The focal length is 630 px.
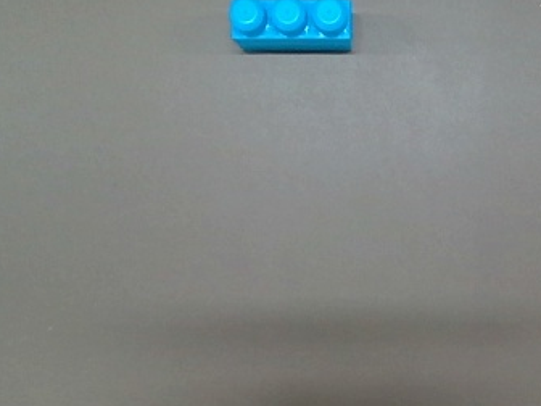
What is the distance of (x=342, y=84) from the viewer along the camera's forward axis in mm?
542

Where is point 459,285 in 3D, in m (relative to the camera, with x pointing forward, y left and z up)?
(0.529, -0.166, -0.072)

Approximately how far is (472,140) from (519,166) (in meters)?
0.046

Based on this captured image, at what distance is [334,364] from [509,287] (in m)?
0.171

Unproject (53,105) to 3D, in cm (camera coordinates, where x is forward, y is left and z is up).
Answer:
(58.0, 18.4, 8.2)

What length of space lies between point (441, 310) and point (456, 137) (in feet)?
0.493

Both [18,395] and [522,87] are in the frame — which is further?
[18,395]

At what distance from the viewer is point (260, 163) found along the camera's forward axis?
21.78 inches

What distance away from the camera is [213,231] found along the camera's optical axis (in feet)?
1.840

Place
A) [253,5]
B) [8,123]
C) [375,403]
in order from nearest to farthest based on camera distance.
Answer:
[253,5], [375,403], [8,123]

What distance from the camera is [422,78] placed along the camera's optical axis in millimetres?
531

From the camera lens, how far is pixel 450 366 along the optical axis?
53.1 cm

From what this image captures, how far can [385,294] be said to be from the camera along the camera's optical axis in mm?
539

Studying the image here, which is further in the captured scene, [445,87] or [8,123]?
[8,123]

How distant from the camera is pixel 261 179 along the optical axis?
0.553 metres

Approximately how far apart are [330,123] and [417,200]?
0.100m

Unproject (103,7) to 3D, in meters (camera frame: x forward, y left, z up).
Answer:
(0.571, 0.138, 0.163)

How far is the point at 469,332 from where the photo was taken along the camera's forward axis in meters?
0.528

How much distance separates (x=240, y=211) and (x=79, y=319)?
0.580 feet

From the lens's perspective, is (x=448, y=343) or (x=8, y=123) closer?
(x=448, y=343)

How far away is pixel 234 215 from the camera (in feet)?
1.830

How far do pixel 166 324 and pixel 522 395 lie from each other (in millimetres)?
327

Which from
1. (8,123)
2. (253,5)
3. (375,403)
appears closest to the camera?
(253,5)
